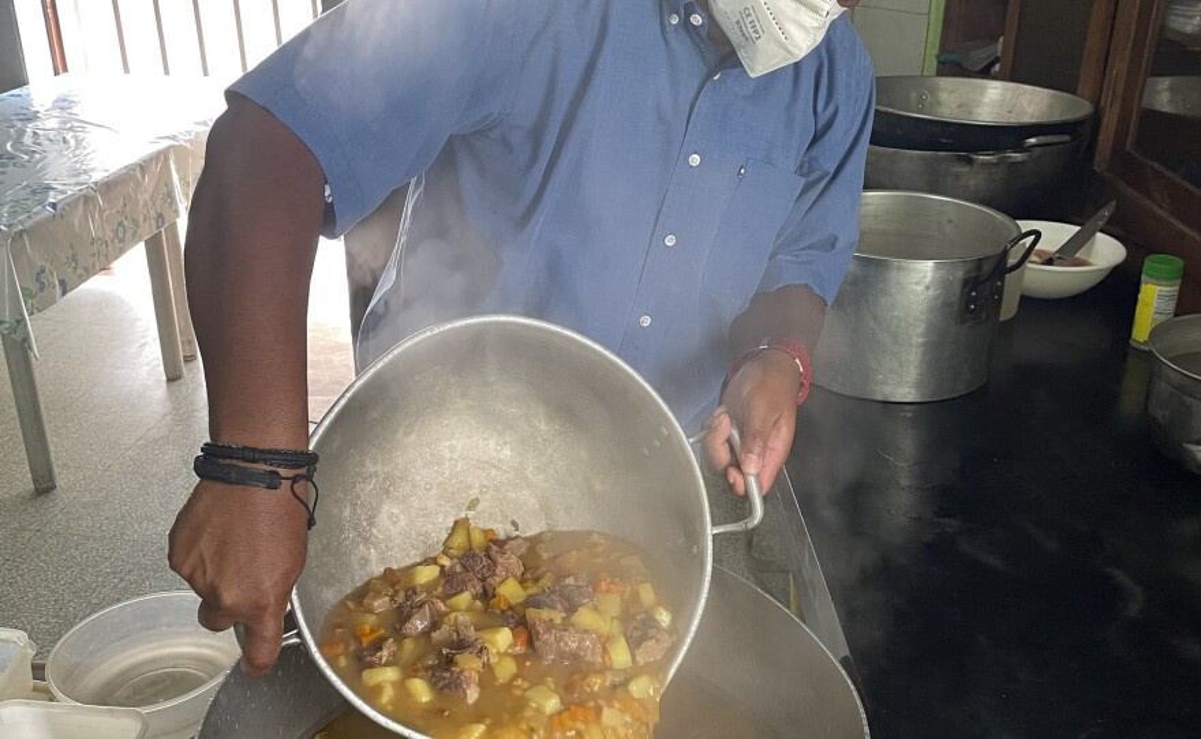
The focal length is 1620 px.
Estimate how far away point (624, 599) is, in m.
1.274
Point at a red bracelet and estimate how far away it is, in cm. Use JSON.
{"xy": [788, 351], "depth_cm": 142.6}
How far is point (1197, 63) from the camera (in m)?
1.866
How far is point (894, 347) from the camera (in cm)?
163.3
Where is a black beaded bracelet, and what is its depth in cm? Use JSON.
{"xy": [259, 476], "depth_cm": 110.9}
